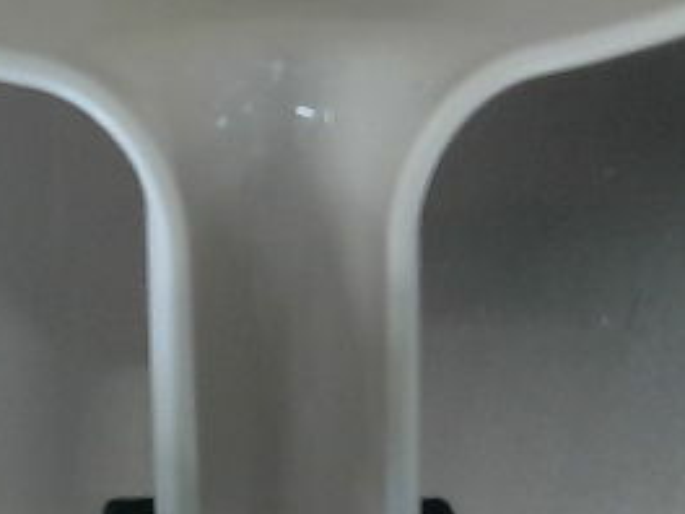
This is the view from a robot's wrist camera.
Is it pixel <81, 266> or pixel <118, 102> that's farther from the camera? Reply in plain English.
Pixel <81, 266>, by depth.
Is it pixel <131, 476> or pixel <385, 66> that's farther from the camera? Reply in plain English.
Pixel <131, 476>, by depth.
Is it pixel <131, 281> or pixel <185, 58> that's farther from the camera? Reply in plain English.
Pixel <131, 281>, by depth.
What is the true 3D distance from pixel <185, 58> to pixel <81, 266>? Answer in mm. Reply in plain English.
About 70 mm.
At what distance from the camera does pixel <481, 144> appear? Answer in mm. Reply in plain English.
Close to 211 mm.
what is distance between pixel <481, 144> and pixel <131, 476>
Answer in mm. Reply in plain English.
Looks like 87 mm.
What's the spatial distance between pixel <118, 102> and pixel <385, 66>? Answer in mm. Reply in plain English.
Around 33 mm.
